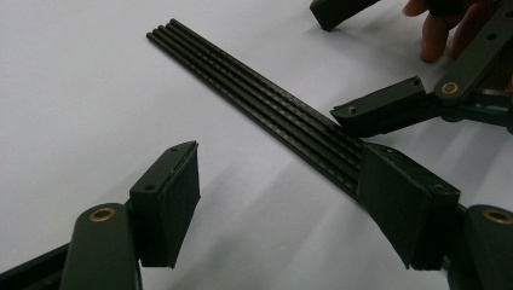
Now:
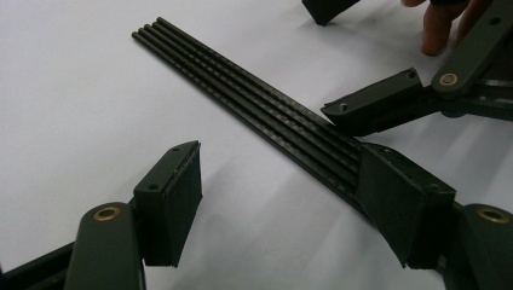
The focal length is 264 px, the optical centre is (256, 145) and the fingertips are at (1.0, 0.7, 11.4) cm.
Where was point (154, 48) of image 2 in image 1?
[168, 49]
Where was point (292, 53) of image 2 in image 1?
[300, 57]
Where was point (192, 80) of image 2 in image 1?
[207, 81]
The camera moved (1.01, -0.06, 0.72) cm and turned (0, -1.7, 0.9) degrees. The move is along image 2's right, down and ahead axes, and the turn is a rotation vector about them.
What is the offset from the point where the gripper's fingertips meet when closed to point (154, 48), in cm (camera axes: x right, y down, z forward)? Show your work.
Same point in image 1: (168, 49)
Lens distortion: small
With the camera's turn undone = (168, 49) rotated by (0, 1.7, -0.9) degrees = (175, 51)
Parallax in x = 175 - 154 = 21 px
Pixels from centre = 175 - 256 = -81 px
Depth = (focal length * move right - pixels from centre * move ahead) / parallax = (264 * 1.01 - (-81) * 0.72) / 21 = (266.64 - (-58.32)) / 21 = 324.96 / 21 = 15.5 cm
Right of the camera = (x - centre x) * depth / focal length = (154 - 256) * 15.5 / 264 = -6.0 cm
Down from the camera = (y - centre y) * depth / focal length = (48 - 145) * 15.5 / 264 = -5.7 cm
From the fingertips = (right, down, depth) - fingertips = (-6.0, -5.7, 15.5) - (1.0, 0.7, 11.4) = (-7.0, -6.4, 4.1) cm
Would closing now pinch that exact spot? no
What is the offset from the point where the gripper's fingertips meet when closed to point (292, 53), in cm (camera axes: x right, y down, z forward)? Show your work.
Same point in image 1: (300, 57)
Lens distortion: small
With the camera's turn undone = (300, 57) rotated by (0, 1.7, -0.9) degrees = (307, 56)
Parallax in x = 307 - 292 = 15 px
Pixels from centre = 307 - 256 = 51 px
Depth = (focal length * move right - pixels from centre * move ahead) / parallax = (264 * 1.01 - 51 * 0.72) / 15 = (266.64 - 36.72) / 15 = 229.92 / 15 = 15.3 cm
Right of the camera = (x - centre x) * depth / focal length = (292 - 256) * 15.3 / 264 = 2.1 cm
Down from the camera = (y - centre y) * depth / focal length = (53 - 145) * 15.3 / 264 = -5.3 cm
From the fingertips = (right, down, depth) - fingertips = (2.1, -5.3, 15.3) - (1.0, 0.7, 11.4) = (1.1, -6.0, 3.9) cm
Would closing now pinch that exact spot? no
